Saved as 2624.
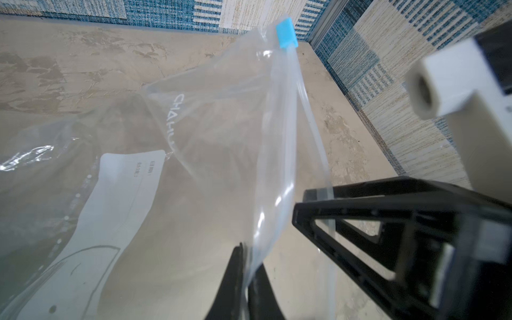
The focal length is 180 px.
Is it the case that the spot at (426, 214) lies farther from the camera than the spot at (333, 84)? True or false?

false

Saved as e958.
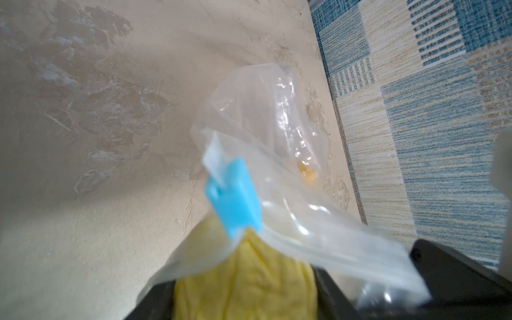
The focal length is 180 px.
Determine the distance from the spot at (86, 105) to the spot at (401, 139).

The distance is about 60.7 centimeters.

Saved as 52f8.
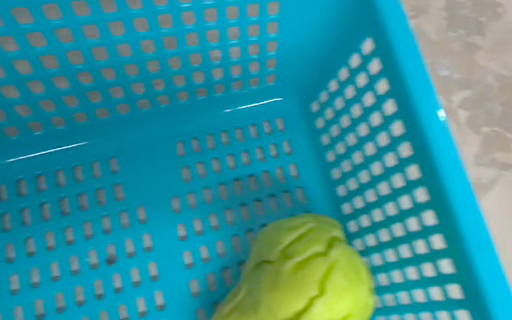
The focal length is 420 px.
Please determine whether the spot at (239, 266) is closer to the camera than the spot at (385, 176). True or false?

false

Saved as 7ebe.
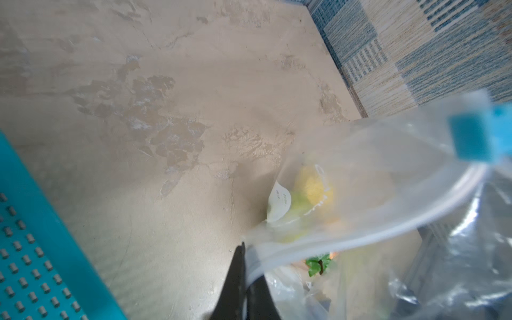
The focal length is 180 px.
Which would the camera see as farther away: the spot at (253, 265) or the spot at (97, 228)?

The spot at (97, 228), I'd say.

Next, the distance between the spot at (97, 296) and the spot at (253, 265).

Around 10.5 centimeters, point to point.

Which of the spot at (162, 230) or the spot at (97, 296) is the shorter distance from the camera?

It's the spot at (97, 296).

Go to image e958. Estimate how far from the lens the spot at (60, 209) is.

The depth is 14.2 centimeters.

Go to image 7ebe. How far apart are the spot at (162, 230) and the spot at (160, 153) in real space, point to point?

Just about 9.4 centimeters.

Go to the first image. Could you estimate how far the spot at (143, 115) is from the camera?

I'd say 29.0 centimeters.

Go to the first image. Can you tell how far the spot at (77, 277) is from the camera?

It's roughly 18.7 centimeters from the lens.

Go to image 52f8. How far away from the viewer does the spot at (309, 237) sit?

Around 20.6 centimeters.

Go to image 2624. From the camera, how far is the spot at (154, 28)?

I'd estimate 39.9 centimeters.

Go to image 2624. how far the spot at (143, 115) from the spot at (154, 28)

It comes to 23.4 centimeters.

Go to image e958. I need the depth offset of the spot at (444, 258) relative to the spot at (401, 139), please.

Roughly -34.4 centimeters.

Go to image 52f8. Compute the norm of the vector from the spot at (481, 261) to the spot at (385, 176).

Approximately 6.4 centimeters.

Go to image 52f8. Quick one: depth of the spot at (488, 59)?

Approximately 30.7 centimeters.

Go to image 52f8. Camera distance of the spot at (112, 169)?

Somewhere near 26.8 centimeters.

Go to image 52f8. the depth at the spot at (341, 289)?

About 19.3 centimeters.

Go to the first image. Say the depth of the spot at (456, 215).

Depth: 7.5 centimeters.

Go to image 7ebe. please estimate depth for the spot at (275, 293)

About 6.9 centimeters.

